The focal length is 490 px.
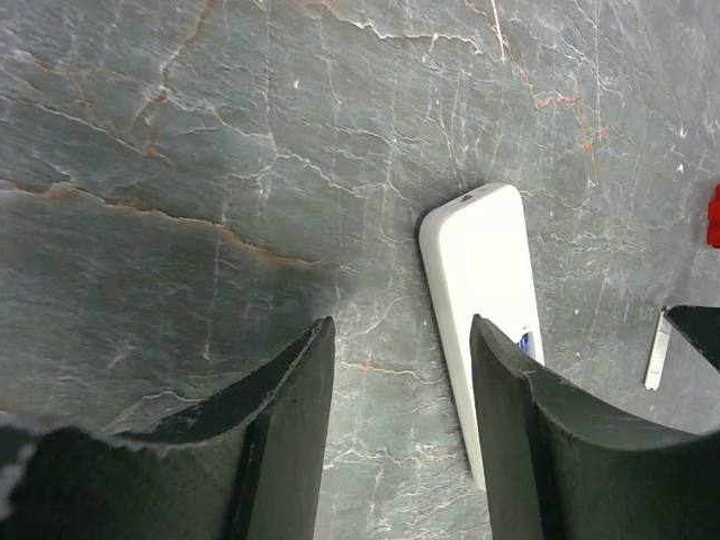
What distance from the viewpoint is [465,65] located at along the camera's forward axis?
17.7 cm

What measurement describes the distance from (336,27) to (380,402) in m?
0.124

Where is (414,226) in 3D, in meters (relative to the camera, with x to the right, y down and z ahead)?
(0.020, -0.015, 0.173)

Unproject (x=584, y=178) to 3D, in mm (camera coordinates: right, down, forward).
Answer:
(116, -47, 239)

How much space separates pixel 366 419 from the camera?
17.2 cm

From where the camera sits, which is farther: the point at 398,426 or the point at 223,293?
the point at 398,426

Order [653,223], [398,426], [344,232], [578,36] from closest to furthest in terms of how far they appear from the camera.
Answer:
1. [344,232]
2. [398,426]
3. [578,36]
4. [653,223]

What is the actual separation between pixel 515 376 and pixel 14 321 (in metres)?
0.105

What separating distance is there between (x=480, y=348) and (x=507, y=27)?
0.136 metres

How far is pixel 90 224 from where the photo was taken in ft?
0.376

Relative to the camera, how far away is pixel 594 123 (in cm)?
23.8

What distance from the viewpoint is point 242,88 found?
0.426 ft

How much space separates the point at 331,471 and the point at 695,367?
38.4cm

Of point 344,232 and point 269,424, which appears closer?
point 269,424

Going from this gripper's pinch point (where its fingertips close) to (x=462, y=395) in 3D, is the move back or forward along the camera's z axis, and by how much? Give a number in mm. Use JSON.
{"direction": "forward", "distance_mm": 41}

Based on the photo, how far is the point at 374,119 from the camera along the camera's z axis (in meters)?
0.156

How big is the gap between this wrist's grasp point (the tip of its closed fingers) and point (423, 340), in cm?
3.8

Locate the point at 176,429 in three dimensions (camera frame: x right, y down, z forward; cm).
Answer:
(-2.7, 2.4, 7.4)

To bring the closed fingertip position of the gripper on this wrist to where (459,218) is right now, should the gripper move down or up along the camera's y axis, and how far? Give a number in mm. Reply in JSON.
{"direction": "up", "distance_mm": 37}

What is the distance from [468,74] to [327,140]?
0.224 feet

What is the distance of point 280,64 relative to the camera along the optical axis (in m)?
0.135

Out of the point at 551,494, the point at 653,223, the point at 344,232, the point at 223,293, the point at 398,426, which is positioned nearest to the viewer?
the point at 551,494

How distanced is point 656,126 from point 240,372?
287 mm

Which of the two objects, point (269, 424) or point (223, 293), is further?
point (223, 293)

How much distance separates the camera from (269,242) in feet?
0.462

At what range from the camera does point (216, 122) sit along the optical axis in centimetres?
12.7

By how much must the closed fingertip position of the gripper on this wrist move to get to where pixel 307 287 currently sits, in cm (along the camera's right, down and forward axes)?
(-2.9, -1.4, 0.2)
